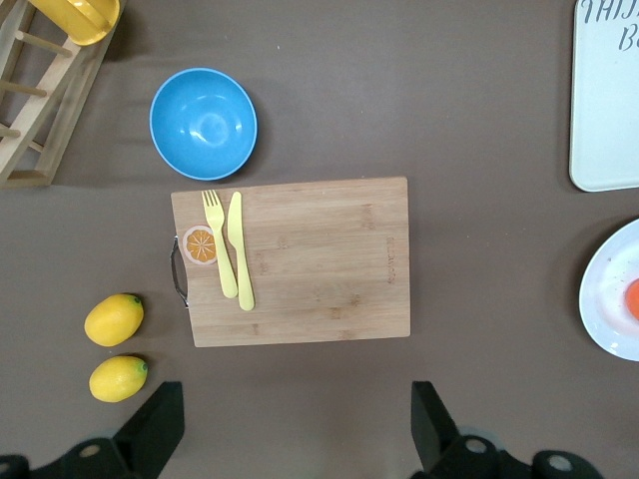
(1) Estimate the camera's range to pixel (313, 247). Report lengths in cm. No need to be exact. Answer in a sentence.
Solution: Looking through the camera, pixel (313, 247) is about 55 cm away.
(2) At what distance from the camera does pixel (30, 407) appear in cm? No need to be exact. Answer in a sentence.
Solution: Along the camera's viewing axis, pixel (30, 407) is 63 cm out.
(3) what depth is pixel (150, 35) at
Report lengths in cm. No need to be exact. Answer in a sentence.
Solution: In camera coordinates, pixel (150, 35) has a depth of 51 cm.
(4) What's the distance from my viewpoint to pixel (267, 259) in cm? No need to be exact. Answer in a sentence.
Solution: The camera sees pixel (267, 259) at a depth of 56 cm.
